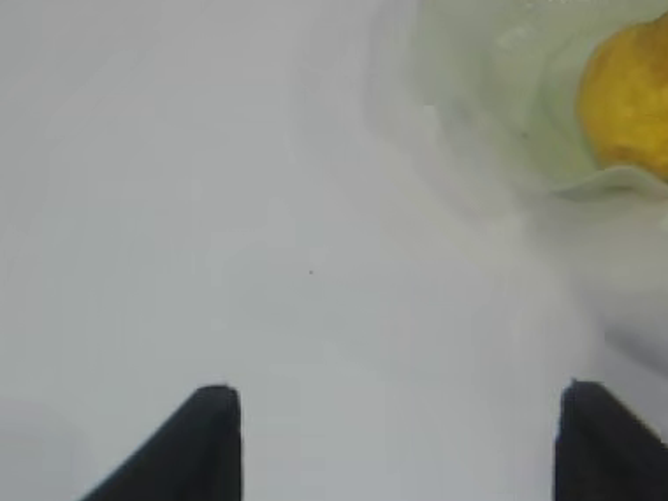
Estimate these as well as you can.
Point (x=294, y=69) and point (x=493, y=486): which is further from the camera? point (x=294, y=69)
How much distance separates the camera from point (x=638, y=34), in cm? 35.0 centimeters
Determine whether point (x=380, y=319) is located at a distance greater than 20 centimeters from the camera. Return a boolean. true
